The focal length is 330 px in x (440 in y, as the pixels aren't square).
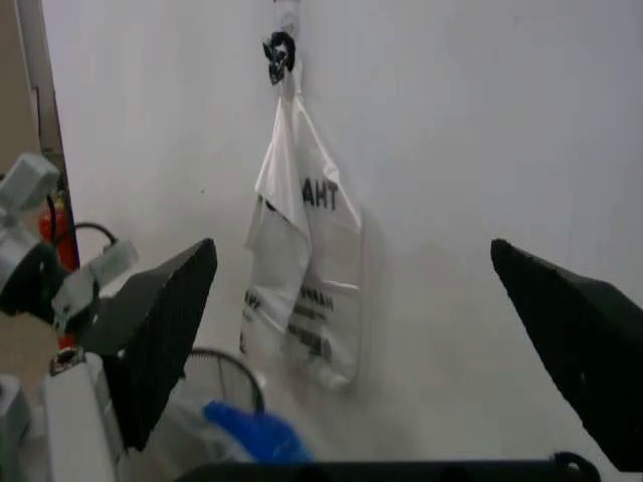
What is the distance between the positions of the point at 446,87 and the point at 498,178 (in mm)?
113

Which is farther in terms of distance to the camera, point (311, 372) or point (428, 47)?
point (311, 372)

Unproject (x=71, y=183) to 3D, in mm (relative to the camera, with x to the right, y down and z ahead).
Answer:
(-701, -128, 914)

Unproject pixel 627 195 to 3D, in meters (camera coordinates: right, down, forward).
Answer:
(0.349, -0.040, 0.360)

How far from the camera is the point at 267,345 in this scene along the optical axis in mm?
557

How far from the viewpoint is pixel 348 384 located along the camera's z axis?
553 millimetres

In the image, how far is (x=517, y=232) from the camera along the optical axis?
416 mm

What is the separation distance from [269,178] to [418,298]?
0.278m

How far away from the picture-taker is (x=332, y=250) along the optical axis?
0.527 meters

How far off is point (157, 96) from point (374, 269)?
548 millimetres

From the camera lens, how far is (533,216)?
405 millimetres

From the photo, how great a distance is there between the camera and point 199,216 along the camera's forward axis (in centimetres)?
68.8

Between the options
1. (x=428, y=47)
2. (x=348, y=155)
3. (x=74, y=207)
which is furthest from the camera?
(x=74, y=207)

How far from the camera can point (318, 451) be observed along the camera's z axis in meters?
0.621

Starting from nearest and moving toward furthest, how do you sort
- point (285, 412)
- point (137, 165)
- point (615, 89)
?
point (615, 89) < point (285, 412) < point (137, 165)

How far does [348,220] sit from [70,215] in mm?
920

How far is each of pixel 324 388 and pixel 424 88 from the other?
409 millimetres

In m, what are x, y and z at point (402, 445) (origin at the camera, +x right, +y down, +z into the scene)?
(0.140, 0.251, 0.532)

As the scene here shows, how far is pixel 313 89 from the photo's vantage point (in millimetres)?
525

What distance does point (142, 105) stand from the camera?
727 mm

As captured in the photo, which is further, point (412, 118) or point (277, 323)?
point (277, 323)

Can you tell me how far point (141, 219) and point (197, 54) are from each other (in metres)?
0.338
